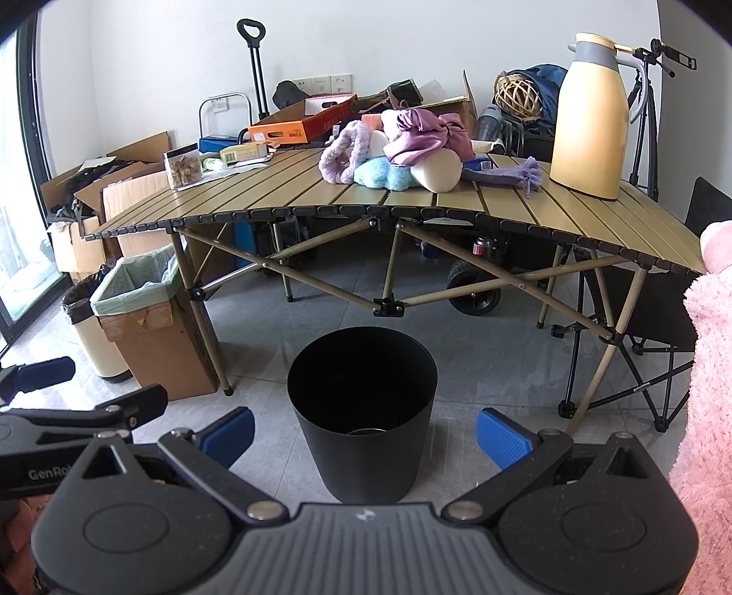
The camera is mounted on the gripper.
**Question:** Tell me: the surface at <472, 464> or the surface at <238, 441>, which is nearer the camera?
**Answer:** The surface at <238, 441>.

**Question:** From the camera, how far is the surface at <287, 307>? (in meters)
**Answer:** 1.114 metres.

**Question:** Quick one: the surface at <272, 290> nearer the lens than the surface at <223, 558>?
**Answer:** No.

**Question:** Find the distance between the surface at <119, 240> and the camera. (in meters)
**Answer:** 1.071 metres.

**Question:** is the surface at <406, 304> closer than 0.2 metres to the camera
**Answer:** No.

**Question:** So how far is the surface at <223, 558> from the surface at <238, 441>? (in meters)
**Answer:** 0.070 metres.

